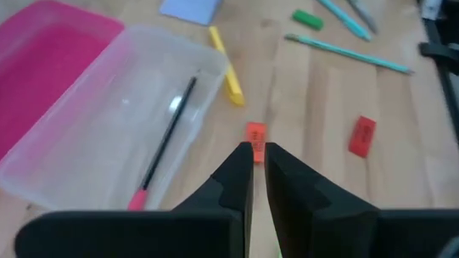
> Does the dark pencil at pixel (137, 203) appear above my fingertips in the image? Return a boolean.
False.
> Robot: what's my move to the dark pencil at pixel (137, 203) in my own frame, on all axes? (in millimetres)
The dark pencil at pixel (137, 203) is 96 mm to the left, 104 mm down and 99 mm forward.
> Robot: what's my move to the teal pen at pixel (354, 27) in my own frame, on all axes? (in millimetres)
The teal pen at pixel (354, 27) is 171 mm to the right, 28 mm up and 340 mm forward.
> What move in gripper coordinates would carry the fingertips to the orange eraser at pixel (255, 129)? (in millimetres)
Measured from the fingertips in the gripper's frame, the orange eraser at pixel (255, 129) lies 12 mm to the right, 67 mm down and 174 mm forward.
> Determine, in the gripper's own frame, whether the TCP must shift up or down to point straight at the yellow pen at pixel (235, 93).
In the gripper's frame, pointing straight at the yellow pen at pixel (235, 93) requires the gripper to move down.
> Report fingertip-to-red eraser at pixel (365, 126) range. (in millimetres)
Something like 245 mm.
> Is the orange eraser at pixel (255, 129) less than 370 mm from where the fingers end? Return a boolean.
True
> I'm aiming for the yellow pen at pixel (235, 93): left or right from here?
Easy: left.
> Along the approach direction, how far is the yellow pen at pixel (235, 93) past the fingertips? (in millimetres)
Approximately 204 mm.
